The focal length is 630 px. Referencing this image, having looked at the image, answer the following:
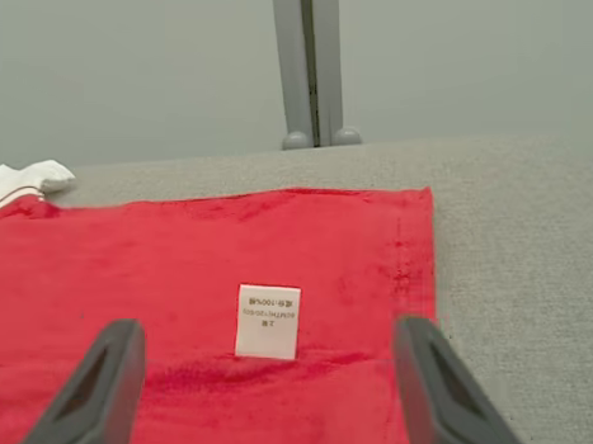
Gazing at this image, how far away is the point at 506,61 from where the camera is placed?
837 millimetres

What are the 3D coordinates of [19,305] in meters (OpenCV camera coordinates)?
(-0.152, 0.045, 0.332)

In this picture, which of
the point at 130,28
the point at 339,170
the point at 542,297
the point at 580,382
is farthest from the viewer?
the point at 130,28

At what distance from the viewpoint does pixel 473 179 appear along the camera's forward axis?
430 mm

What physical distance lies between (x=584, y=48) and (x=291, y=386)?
0.719m

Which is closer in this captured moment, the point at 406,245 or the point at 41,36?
the point at 406,245

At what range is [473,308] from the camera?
0.308m

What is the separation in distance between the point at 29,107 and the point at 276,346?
0.766m

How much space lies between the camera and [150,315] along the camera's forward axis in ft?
1.043

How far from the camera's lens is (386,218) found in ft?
1.202

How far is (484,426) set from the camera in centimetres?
8.3

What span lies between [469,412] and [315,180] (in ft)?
1.228

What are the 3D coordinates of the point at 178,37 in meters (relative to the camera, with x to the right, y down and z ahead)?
(-0.156, -0.243, 0.849)

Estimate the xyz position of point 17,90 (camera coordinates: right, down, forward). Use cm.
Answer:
(-39.7, -18.7, 88.8)

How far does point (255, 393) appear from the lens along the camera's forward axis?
0.261 m

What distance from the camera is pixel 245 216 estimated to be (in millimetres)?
396

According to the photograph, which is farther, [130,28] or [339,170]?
[130,28]

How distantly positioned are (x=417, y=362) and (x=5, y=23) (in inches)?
35.47

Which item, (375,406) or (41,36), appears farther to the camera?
(41,36)

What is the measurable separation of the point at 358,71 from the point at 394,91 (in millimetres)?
55

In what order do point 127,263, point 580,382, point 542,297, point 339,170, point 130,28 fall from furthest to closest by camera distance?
point 130,28 > point 339,170 > point 127,263 > point 542,297 > point 580,382

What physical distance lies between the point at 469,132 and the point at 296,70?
0.247m

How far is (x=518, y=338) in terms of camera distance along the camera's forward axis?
0.945 ft
